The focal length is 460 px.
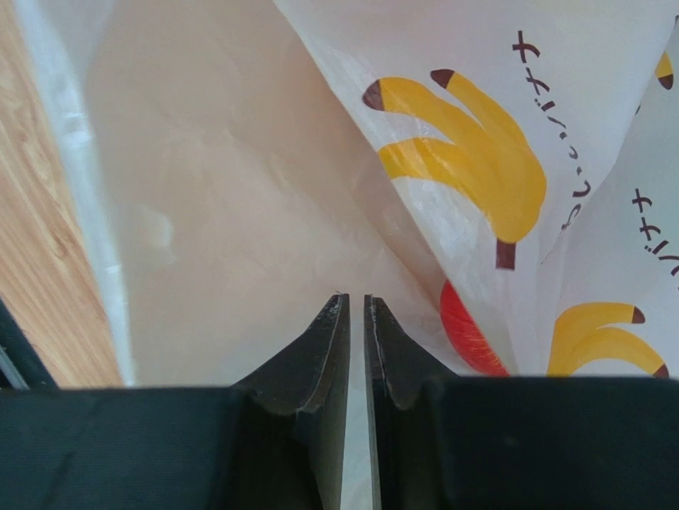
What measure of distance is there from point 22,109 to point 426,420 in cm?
33.5

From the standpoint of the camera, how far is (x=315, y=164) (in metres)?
0.288

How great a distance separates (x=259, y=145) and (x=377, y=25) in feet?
0.521

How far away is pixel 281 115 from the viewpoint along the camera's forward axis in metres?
0.282

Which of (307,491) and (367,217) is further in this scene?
(367,217)

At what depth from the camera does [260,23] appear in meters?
0.269

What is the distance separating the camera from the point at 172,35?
273 mm

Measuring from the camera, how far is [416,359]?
3.56 inches

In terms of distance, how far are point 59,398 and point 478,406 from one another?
31 millimetres

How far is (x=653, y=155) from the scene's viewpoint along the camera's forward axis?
203 millimetres

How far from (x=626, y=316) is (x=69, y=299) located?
0.331 m

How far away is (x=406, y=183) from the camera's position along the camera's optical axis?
0.130m

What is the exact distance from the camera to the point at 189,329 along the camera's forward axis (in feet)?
1.051

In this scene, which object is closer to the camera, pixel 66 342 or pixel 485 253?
pixel 485 253

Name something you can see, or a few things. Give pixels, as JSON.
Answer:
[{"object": "bag film", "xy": [230, 191]}]

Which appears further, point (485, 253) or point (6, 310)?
point (6, 310)

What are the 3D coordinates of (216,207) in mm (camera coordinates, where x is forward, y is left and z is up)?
(300, 80, 31)

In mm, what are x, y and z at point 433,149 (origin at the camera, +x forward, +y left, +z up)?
(126, -26, 29)
